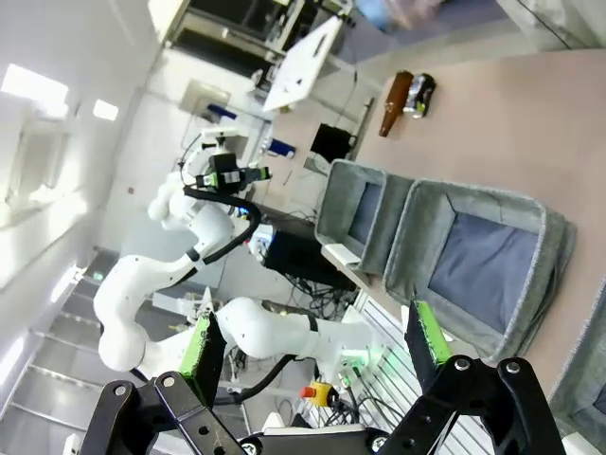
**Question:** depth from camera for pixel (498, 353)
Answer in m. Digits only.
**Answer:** 0.376

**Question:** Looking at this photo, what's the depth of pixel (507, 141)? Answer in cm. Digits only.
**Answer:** 58.3

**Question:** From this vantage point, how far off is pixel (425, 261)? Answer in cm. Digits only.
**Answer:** 62.2

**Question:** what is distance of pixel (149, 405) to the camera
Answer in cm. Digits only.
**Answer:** 8.9

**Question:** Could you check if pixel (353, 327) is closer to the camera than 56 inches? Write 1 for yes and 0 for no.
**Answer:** 1

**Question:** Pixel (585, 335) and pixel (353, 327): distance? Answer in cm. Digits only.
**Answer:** 60.7

